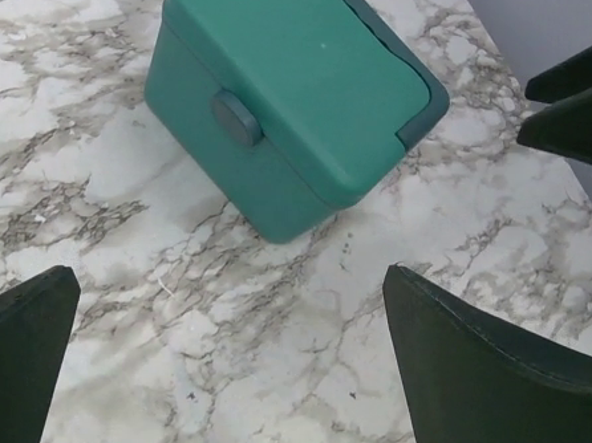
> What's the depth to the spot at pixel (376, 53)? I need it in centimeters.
42.5 centimeters
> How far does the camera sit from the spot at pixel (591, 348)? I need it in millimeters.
639 millimeters
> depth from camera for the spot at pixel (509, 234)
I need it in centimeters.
64.3 centimeters
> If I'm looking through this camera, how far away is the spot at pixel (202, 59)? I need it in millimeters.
377 millimeters
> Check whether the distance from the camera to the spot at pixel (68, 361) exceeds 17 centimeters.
yes
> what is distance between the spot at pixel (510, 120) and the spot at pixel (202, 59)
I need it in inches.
19.1 inches
